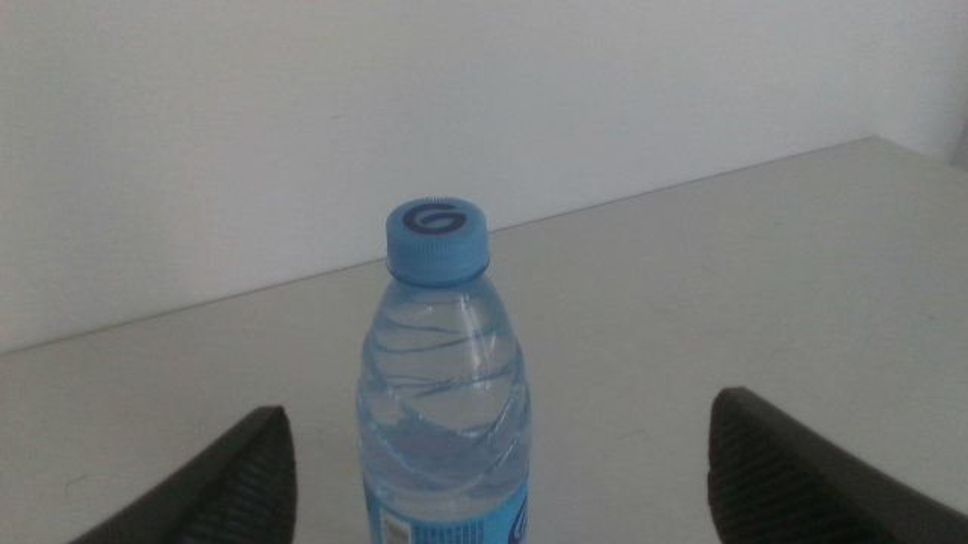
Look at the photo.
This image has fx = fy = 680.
offset from gripper axis to the blue cap (cm; count left and down as positive) = 2, 0
the bottle forward distance from tips along the tool axis (cm) = 10
left or right from the fingertips to the bottle = left
